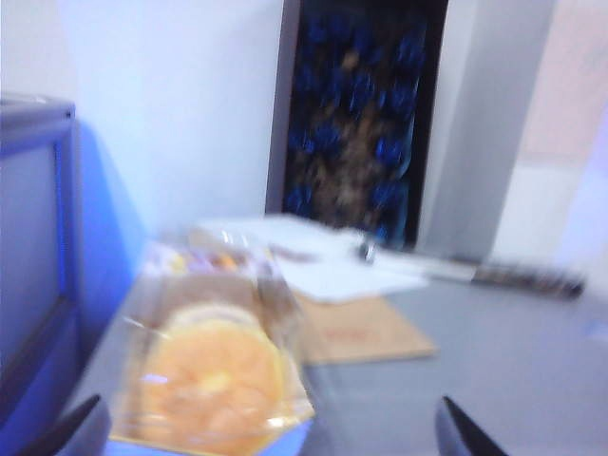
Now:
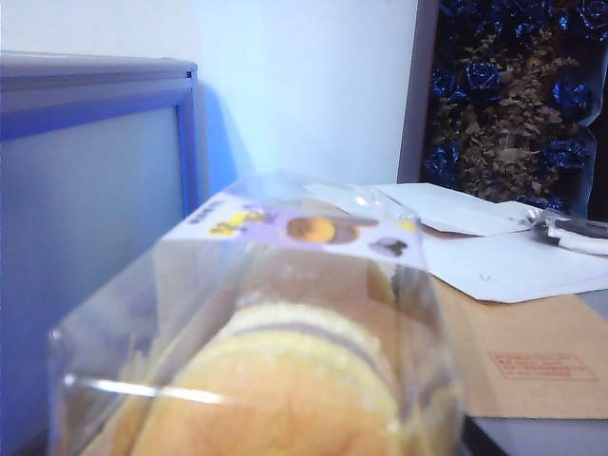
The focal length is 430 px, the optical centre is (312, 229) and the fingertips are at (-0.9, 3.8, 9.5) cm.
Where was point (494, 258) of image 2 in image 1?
[330, 274]
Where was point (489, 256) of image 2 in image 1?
[327, 272]
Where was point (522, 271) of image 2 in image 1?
[348, 282]
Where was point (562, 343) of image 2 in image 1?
[365, 322]
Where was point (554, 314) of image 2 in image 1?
[363, 307]
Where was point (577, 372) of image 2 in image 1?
[370, 337]
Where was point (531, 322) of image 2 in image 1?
[349, 312]
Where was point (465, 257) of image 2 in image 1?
[311, 274]
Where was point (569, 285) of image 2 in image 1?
[376, 290]
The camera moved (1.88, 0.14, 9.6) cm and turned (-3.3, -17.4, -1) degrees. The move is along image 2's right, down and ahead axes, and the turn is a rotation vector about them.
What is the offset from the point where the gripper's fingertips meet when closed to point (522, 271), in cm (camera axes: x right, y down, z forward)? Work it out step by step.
In image 1: (348, 282)
Lens distortion: small
Without the rotation = (348, 282) rotated by (3.3, 17.4, 1) degrees = (486, 262)
Shift in x = 486 − 522 = -36 px
Pixels from centre = 486 − 312 = 174 px
Depth = (focal length × move right − pixels from centre × move ahead) / shift = (430 × 1.88 − 174 × 9.6) / (-36) = (808.4 − 1670.4) / (-36) = -862 / (-36) = 23.9 cm
Right of the camera = (x − centre x) × depth / focal length = (522 − 312) × 23.9 / 430 = 11.7 cm
Down from the camera = (y − centre y) × depth / focal length = (271 − 229) × 23.9 / 430 = 2.3 cm
From the fingertips = (right, down, depth) − fingertips = (11.7, 2.3, 23.9) − (-0.9, 3.8, 9.5) = (12.6, -1.5, 14.4) cm
If I closed now, would that point be between the fingertips? no
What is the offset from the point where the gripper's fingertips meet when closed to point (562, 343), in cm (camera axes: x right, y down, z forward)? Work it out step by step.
In image 1: (365, 322)
Lens distortion: small
Without the rotation = (365, 322) rotated by (3.3, 17.4, 1) degrees = (504, 305)
Shift in x = 504 − 562 = -58 px
Pixels from centre = 504 − 312 = 192 px
Depth = (focal length × move right − pixels from centre × move ahead) / shift = (430 × 1.88 − 192 × 9.6) / (-58) = (808.4 − 1843.2) / (-58) = -1034.8 / (-58) = 17.8 cm
Right of the camera = (x − centre x) × depth / focal length = (562 − 312) × 17.8 / 430 = 10.3 cm
Down from the camera = (y − centre y) × depth / focal length = (343 − 229) × 17.8 / 430 = 4.7 cm
From the fingertips = (right, down, depth) − fingertips = (10.3, 4.7, 17.8) − (-0.9, 3.8, 9.5) = (11.2, 0.9, 8.3) cm
If I closed now, would that point be between the fingertips? no
